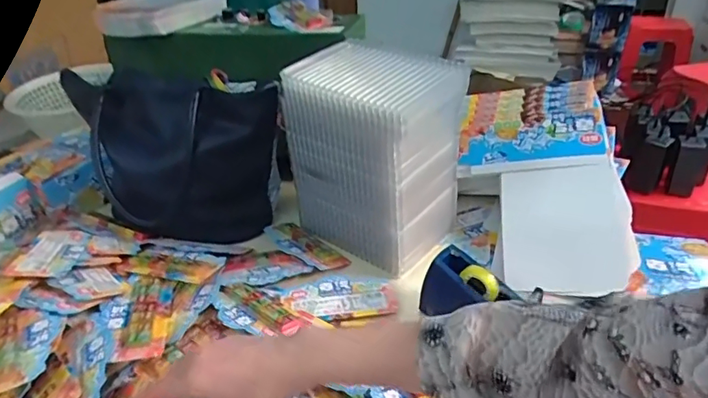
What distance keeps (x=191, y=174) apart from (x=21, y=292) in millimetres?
242

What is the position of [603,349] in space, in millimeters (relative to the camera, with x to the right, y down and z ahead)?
(158, 95, 317)

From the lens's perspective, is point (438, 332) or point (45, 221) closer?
point (438, 332)

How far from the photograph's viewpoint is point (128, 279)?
0.66 metres

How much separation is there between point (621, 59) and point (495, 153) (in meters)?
1.35

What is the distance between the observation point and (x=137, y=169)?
694mm

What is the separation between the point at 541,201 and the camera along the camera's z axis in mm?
759

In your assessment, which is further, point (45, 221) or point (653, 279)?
point (45, 221)

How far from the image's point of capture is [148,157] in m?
0.70

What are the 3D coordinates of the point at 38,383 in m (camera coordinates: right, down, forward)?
(-0.327, 0.191, 0.520)

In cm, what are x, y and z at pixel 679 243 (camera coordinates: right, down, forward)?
(49.6, 6.8, 76.5)

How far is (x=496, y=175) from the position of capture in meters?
0.79

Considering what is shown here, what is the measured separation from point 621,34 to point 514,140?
4.132ft

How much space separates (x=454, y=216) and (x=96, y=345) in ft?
1.66

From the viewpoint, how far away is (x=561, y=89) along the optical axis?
880 mm

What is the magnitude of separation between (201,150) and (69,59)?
29.47 inches

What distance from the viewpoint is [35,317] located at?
57.4 cm

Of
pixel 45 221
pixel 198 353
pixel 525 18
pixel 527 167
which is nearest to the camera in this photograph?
pixel 198 353

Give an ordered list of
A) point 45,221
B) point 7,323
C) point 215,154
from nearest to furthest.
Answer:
point 7,323, point 215,154, point 45,221

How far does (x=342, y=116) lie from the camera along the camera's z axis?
60.9 cm

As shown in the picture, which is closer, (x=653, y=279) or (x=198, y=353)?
(x=198, y=353)

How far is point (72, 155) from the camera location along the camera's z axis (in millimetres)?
842

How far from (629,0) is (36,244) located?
1.95 metres
